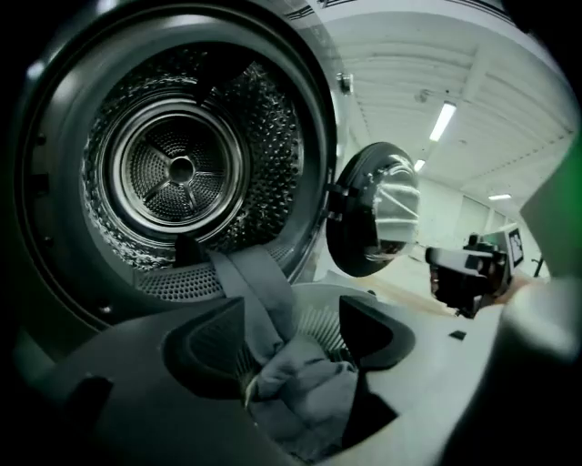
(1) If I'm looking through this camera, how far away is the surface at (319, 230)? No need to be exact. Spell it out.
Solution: Thirty-six centimetres.
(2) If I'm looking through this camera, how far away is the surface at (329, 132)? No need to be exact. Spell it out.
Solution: Twenty-five centimetres.
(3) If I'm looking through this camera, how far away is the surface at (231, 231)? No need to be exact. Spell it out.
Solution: Fifty-nine centimetres.
